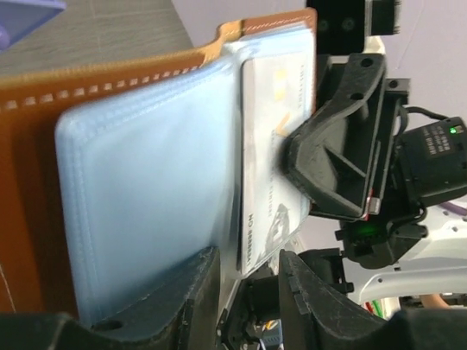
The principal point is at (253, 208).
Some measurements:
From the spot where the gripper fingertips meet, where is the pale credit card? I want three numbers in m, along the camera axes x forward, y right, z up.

-0.010, 0.011, 0.065

